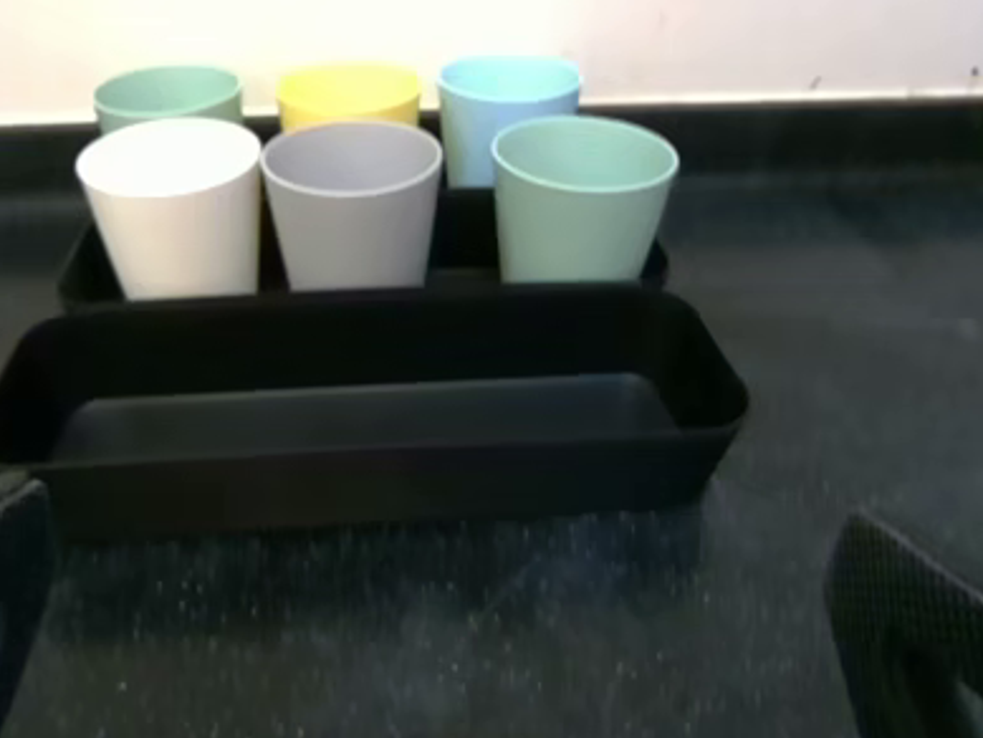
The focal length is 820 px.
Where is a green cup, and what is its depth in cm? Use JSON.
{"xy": [554, 228], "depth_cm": 32.0}
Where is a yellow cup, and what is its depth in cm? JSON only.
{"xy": [342, 89], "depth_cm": 41.5}
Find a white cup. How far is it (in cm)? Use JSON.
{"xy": [205, 228], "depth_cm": 32.9}
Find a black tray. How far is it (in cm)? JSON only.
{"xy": [526, 400], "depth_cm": 33.4}
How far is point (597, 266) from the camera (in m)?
0.327
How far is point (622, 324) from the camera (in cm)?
33.1
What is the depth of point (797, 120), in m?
0.489
